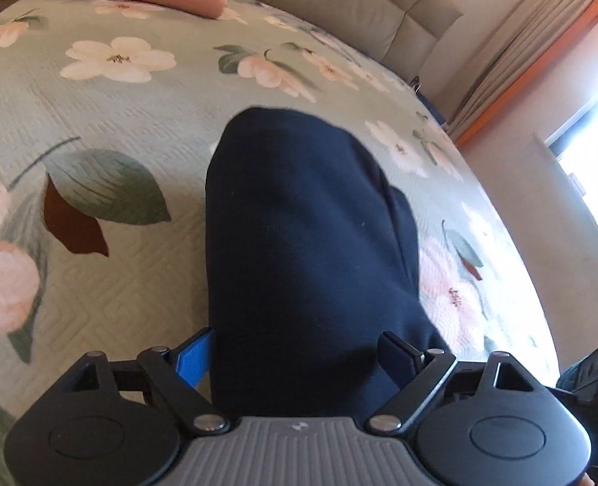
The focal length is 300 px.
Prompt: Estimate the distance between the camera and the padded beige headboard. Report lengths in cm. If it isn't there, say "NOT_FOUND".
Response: 115.0

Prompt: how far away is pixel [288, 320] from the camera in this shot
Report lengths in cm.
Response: 14.5

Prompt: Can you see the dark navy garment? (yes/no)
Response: Yes

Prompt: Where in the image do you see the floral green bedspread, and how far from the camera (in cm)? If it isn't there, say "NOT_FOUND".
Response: [99, 110], 24.8 centimetres

